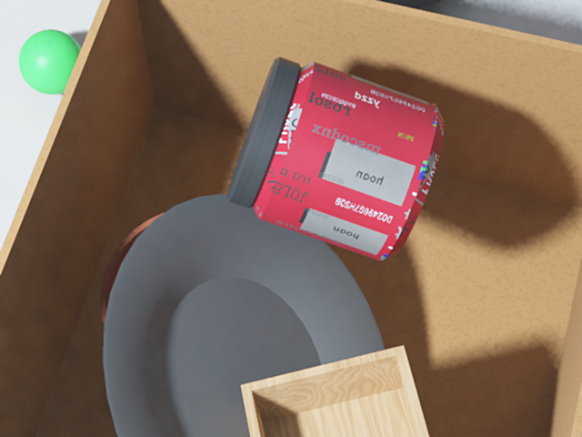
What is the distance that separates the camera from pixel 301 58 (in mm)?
881

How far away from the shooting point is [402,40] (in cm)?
83.6

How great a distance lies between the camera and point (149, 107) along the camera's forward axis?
0.965 meters

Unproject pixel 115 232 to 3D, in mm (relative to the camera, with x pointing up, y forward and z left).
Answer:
(-9, 942, 111)

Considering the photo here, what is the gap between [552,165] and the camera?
0.910 meters

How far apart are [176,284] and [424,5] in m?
0.325

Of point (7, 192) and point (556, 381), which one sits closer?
point (556, 381)

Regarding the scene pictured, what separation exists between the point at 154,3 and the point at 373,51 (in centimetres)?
13.2

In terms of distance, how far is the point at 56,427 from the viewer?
0.883 m

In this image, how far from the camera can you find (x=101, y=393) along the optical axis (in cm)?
89.2

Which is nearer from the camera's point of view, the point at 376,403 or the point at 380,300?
the point at 376,403

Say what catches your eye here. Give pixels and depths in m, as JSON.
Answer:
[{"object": "jar", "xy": [337, 157], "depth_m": 0.752}]

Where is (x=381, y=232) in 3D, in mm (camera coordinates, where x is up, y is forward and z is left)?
(-7, 767, -47)

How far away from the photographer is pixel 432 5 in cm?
102.2

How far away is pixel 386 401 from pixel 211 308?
4.12 inches

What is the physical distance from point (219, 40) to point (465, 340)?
234 mm

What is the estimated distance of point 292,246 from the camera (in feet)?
2.725

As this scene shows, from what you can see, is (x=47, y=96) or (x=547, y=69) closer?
(x=547, y=69)
